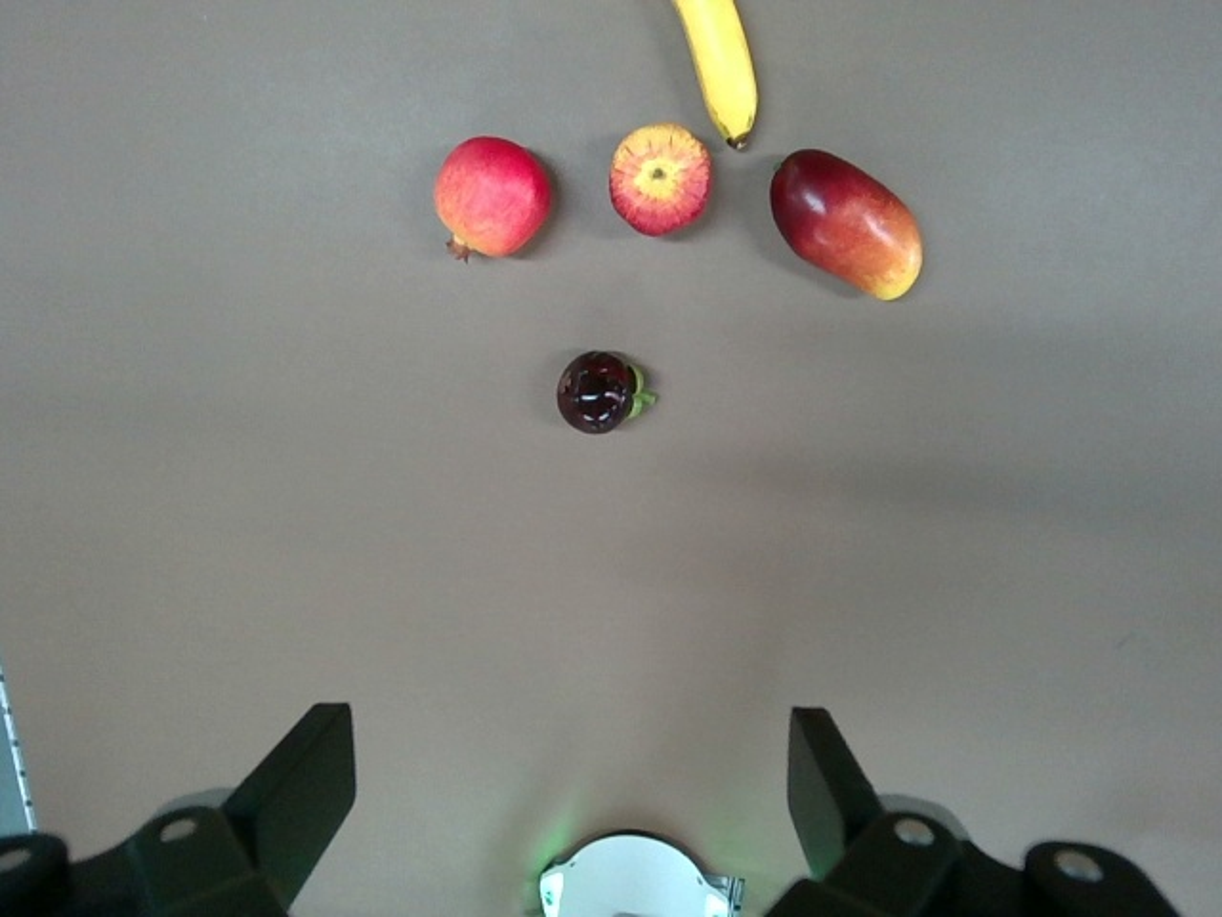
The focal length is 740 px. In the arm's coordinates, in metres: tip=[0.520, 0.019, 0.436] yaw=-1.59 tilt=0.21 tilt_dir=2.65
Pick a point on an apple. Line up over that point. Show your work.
Apple: at (659, 180)
Going straight down, the gripper lands at: (656, 396)
Offset right in the image ~ 0.006 m
Offset up in the image ~ 0.154 m
Image right, in the arm's axes = (cos(yaw), sin(yaw)) = (cos(-1.59), sin(-1.59)) = (-0.019, -1.000)
Image up, in the arm's axes = (-sin(yaw), cos(yaw)) = (1.000, -0.019)
Move = offset right * image right + offset up * image up = 0.006 * (-0.019, -1.000) + 0.154 * (1.000, -0.019) = (0.154, -0.009) m
New position = tip + move = (0.520, 0.019) + (0.154, -0.009) = (0.674, 0.010) m
Length of the move = sqrt(0.154**2 + (-0.009)**2) = 0.154 m
Lined up before moving (within 0.02 m)? 0.154 >= 0.02, so no
